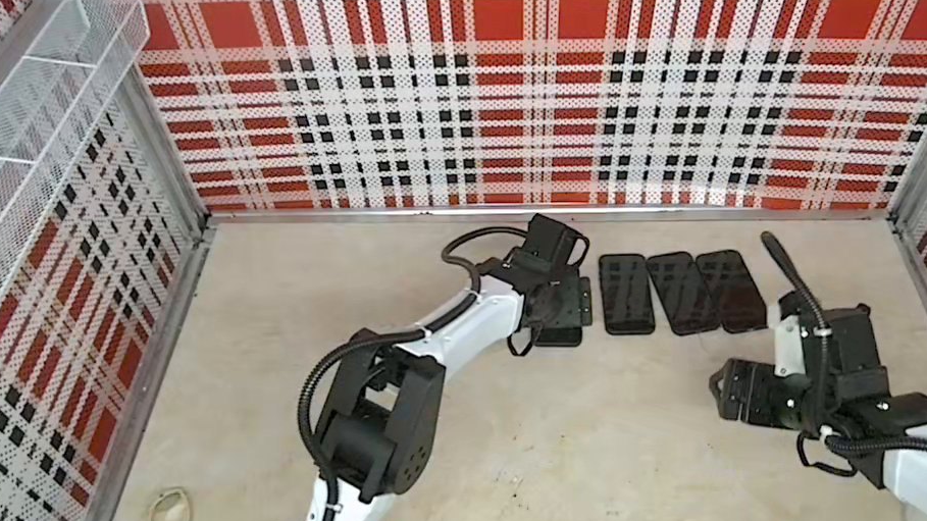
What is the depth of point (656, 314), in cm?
110.0
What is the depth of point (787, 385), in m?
0.768
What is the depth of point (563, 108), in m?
1.136
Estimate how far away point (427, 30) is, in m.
1.023
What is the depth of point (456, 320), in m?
0.725
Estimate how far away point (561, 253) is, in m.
0.902
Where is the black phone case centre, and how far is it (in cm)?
(625, 277), 113.1 cm
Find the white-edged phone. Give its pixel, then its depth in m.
(731, 285), 1.157 m
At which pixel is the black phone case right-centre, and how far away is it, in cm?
(680, 283), 112.1 cm
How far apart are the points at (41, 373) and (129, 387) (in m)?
0.205
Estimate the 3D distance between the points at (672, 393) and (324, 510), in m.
0.571
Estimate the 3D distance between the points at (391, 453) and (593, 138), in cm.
70.6
